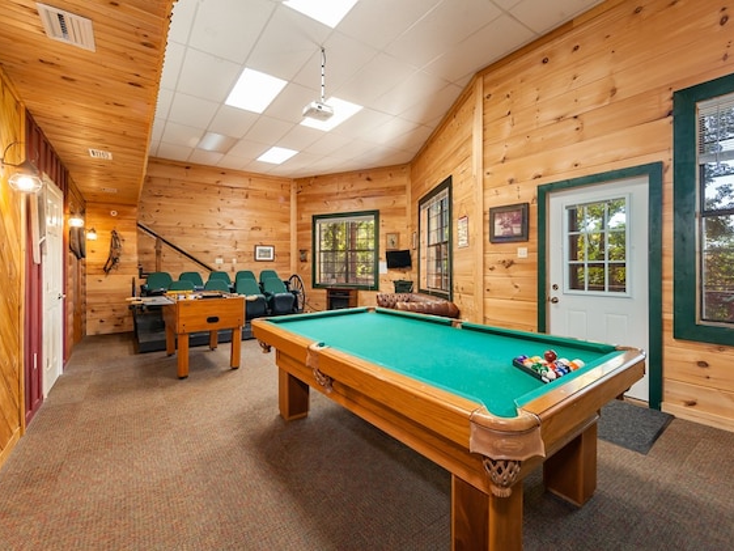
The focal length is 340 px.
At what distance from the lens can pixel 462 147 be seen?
173 inches

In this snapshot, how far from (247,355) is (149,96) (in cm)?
319

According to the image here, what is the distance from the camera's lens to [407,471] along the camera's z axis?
1.99 meters

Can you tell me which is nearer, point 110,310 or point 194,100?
point 194,100

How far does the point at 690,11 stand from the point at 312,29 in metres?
2.96

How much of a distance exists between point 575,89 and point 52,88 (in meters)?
4.06

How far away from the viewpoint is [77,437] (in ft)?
8.27

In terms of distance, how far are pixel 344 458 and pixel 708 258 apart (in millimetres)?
2949

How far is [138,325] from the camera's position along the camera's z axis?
215 inches

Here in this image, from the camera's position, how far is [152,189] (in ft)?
23.1

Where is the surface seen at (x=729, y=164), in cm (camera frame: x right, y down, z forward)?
(258, -79, 230)

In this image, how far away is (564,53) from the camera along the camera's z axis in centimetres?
309

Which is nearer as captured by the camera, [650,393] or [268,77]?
[650,393]

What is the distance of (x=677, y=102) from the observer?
245 cm

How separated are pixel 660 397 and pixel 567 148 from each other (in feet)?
7.37

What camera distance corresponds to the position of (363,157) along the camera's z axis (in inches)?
264

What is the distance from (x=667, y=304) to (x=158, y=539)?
11.6 ft

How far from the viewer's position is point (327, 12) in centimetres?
290

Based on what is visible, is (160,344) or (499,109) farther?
(160,344)

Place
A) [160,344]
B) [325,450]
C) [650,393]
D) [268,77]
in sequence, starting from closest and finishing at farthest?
[325,450] → [650,393] → [268,77] → [160,344]

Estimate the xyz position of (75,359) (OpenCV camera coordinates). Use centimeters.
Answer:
(-370, 107, 459)

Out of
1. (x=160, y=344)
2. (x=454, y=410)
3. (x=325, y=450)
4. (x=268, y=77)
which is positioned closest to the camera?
(x=454, y=410)

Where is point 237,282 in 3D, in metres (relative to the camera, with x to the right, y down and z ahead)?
(-2.47, 0.12, 6.77)
